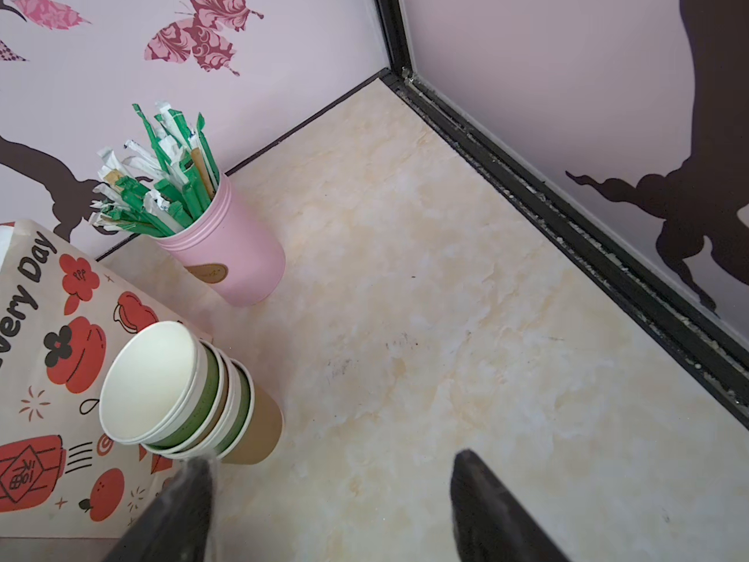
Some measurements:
> lateral delta fingertips to the pink straw cup
(in inches) Round it.
4 inches to the left, approximately.
> How far past the fingertips, in the pointing direction, is the pink straw cup? (in inches) Round it.
13 inches from the fingertips.
